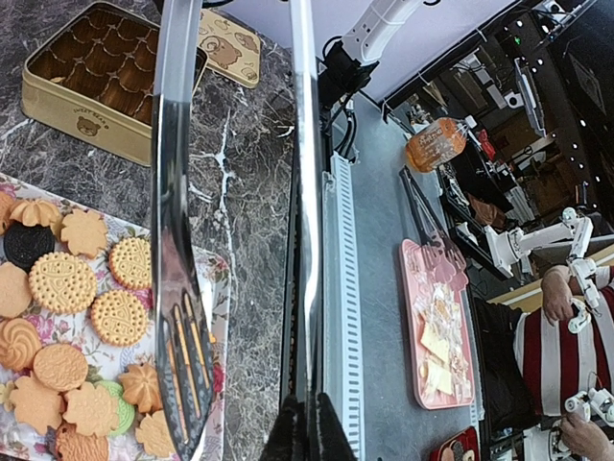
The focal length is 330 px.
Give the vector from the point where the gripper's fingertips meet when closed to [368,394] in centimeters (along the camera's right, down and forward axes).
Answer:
(8.8, 15.6, 29.4)

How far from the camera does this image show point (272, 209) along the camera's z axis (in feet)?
1.39

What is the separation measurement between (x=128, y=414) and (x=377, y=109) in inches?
34.19

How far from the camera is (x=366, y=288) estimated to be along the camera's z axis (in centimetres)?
47.2

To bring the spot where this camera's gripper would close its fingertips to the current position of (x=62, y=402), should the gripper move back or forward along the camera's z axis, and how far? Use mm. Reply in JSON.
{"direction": "forward", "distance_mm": 80}

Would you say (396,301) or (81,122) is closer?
(81,122)

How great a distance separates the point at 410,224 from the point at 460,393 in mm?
353

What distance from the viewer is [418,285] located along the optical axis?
0.56 m

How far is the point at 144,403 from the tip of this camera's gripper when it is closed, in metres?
0.18

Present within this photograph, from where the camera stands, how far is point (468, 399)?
516mm

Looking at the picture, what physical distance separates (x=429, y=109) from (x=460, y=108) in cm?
181.4

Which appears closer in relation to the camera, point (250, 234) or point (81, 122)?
point (81, 122)

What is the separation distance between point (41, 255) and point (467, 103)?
656.2 centimetres

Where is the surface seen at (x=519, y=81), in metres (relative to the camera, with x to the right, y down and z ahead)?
(0.515, -0.351, 0.594)

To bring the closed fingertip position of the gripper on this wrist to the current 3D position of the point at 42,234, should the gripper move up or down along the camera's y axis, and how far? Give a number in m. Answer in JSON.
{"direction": "up", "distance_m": 0.052}

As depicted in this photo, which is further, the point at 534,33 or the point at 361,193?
the point at 534,33

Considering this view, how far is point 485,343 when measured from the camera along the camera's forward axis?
815 mm

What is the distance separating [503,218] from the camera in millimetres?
3595

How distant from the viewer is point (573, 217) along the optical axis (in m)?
0.70

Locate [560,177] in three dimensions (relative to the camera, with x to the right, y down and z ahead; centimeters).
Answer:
(412.8, -86.1, 400.6)

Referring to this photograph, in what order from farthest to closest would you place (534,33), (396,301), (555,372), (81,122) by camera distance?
(534,33) → (555,372) → (396,301) → (81,122)

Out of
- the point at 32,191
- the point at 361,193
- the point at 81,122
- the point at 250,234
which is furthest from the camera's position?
the point at 361,193

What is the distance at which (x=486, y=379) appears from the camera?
2.245 ft

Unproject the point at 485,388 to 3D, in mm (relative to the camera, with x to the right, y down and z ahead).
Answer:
(460, 384, 657)

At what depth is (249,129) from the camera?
1.521 feet

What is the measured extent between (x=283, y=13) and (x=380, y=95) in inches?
14.08

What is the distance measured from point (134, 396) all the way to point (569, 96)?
6.31 meters
